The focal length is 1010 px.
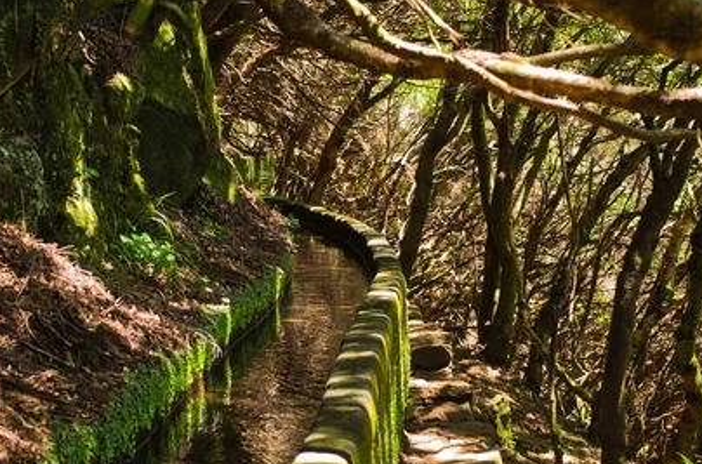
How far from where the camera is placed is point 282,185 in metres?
23.2

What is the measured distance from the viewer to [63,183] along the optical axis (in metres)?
7.20

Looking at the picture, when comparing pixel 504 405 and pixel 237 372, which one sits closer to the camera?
pixel 237 372

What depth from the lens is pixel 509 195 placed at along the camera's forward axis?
11654mm

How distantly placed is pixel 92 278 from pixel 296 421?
1.71m

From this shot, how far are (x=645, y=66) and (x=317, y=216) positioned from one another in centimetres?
710

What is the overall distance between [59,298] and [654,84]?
380 inches

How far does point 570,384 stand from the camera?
1062cm

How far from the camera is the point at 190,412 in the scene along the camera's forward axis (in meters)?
6.92

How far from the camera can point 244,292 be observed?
30.6 ft

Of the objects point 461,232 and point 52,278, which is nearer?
point 52,278

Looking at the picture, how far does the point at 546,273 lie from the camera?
56.7ft

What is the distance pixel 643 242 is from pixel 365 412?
483cm

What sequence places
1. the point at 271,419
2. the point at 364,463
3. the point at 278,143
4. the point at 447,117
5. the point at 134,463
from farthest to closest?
the point at 278,143 > the point at 447,117 > the point at 271,419 > the point at 134,463 > the point at 364,463

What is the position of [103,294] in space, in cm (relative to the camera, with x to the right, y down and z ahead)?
(-163, 41, 656)

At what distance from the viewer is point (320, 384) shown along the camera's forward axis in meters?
7.96

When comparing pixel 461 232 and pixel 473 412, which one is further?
pixel 461 232

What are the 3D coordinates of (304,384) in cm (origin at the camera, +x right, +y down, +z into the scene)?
(-36, 121, 793)

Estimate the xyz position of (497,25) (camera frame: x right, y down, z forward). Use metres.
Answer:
(1.44, -2.03, 9.91)

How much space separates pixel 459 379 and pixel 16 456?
6.62 metres

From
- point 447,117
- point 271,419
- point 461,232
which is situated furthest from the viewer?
point 461,232

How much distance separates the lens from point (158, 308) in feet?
23.9

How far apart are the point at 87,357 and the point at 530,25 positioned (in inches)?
324
